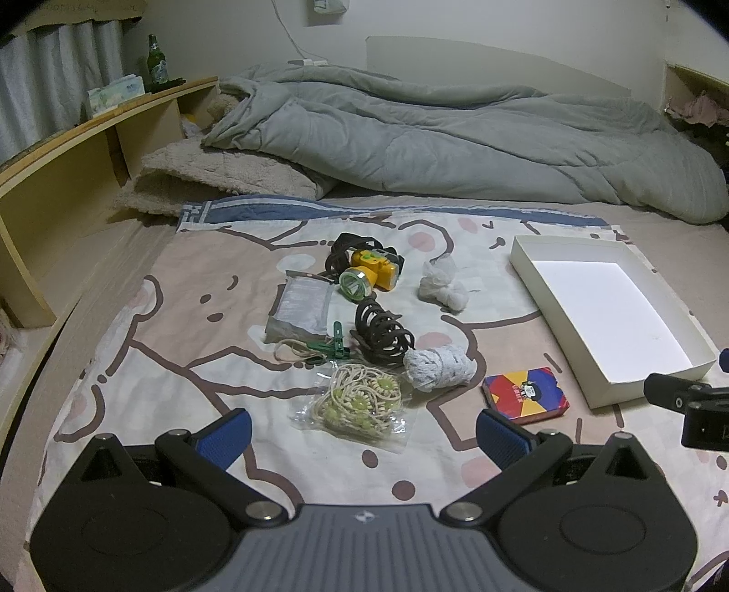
When the red card box at (526,395) is dragged toward the photo's centre, which side of it leads, left or right?
Answer: left
In an unaltered print of this photo, which half, right or left, should you tell a friend to check for the part of the red card box at (526,395)?
Answer: right
After a left-right flip of the picture, where would the white yarn roll sit relative to the grey packet at (301,305): left or right?
Answer: left
